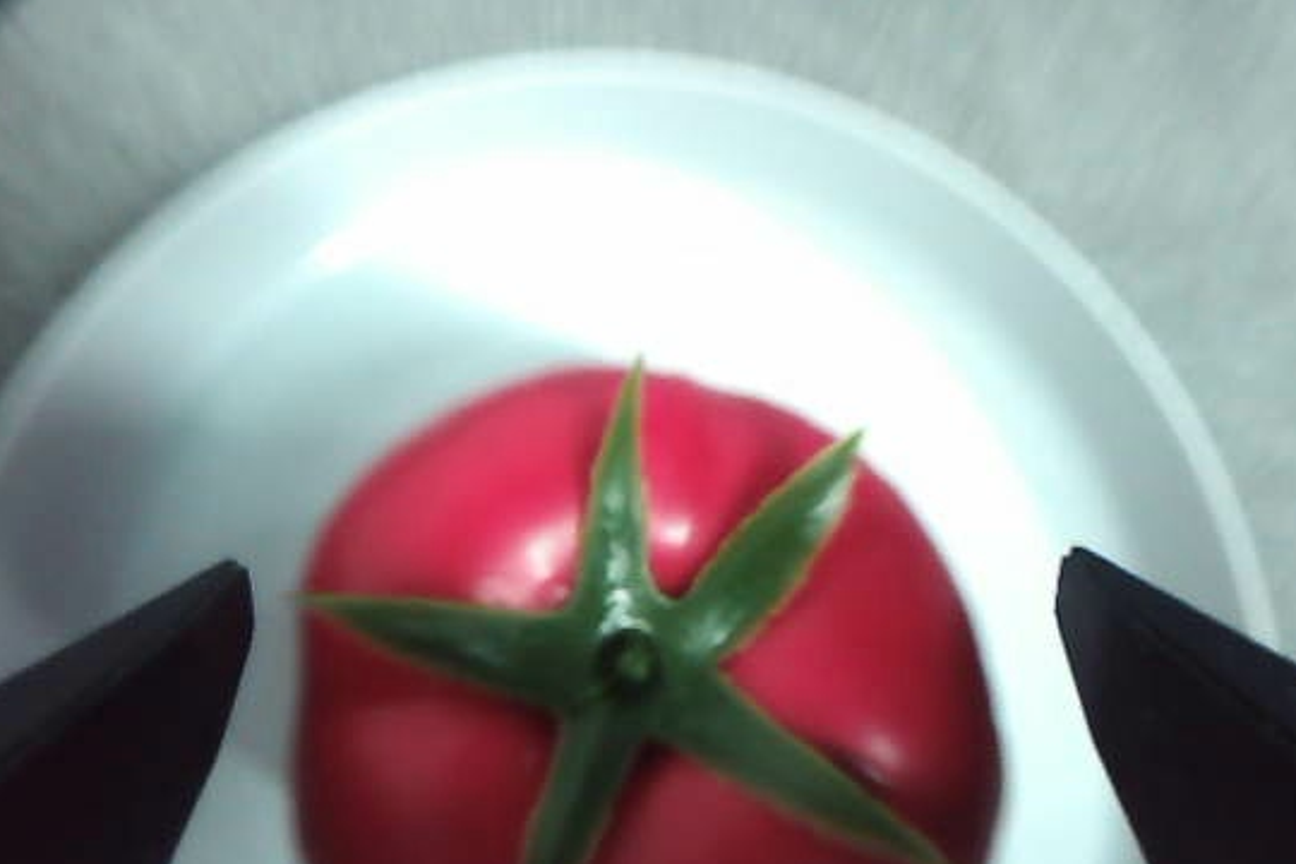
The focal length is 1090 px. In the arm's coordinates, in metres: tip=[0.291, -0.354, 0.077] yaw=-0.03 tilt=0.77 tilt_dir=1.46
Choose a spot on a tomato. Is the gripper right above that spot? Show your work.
Tomato: at (642, 682)
Going straight down, the gripper lands at: (667, 584)
Error right in the image ≈ -0.005 m
Error up in the image ≈ -0.012 m
Image right, in the arm's axes = (cos(yaw), sin(yaw)) = (cos(-0.03), sin(-0.03)) = (1.000, -0.030)
Image up, in the arm's axes = (-sin(yaw), cos(yaw)) = (0.030, 1.000)
Move = error right × image right + error up × image up = -0.005 × (1.000, -0.030) + (-0.012) × (0.030, 1.000) = (-0.005, -0.012) m
Target = tip + move = (0.291, -0.354) + (-0.005, -0.012) = (0.286, -0.366) m
Length of the move = √((-0.005)² + (-0.012)²) = 0.013 m
Lined up (within 0.02 m)? 0.013 < 0.02, so yes
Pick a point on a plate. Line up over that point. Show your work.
Plate: at (162, 370)
Going straight down, the gripper lands at: (667, 584)
Error right in the image ≈ -0.073 m
Error up in the image ≈ 0.037 m
Image right, in the arm's axes = (cos(yaw), sin(yaw)) = (cos(-0.03), sin(-0.03)) = (1.000, -0.030)
Image up, in the arm's axes = (-sin(yaw), cos(yaw)) = (0.030, 1.000)
Move = error right × image right + error up × image up = -0.073 × (1.000, -0.030) + 0.037 × (0.030, 1.000) = (-0.072, 0.039) m
Target = tip + move = (0.291, -0.354) + (-0.072, 0.039) = (0.219, -0.315) m
Length of the move = √((-0.072)² + 0.039²) = 0.082 m
Lined up to begin with (within 0.02 m)? 0.082 ≥ 0.02, so no
